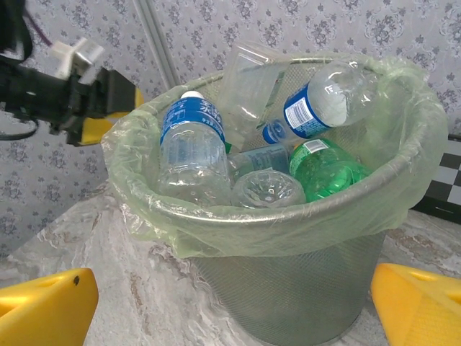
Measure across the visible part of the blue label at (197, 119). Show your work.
Actual size ≈ 5.7 cm
Endpoints: (163, 121), (221, 119)
Apparent size = √((221 − 163)² + (121 − 119)²) = 58 px
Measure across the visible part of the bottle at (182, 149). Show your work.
Actual size ≈ 5.6 cm
Endpoints: (160, 149), (224, 149)
Apparent size = 224 − 160 = 64 px
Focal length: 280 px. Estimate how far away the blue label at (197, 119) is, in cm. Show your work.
Depth = focal length × actual size / apparent size = 280 × 5.7 / 58 = 27.5 cm
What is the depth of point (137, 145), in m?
0.25
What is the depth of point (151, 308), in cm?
43.8
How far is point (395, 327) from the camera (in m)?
0.08
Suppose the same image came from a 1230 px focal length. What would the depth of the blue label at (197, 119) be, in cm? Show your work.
Depth = focal length × actual size / apparent size = 1230 × 5.7 / 58 = 120.9 cm
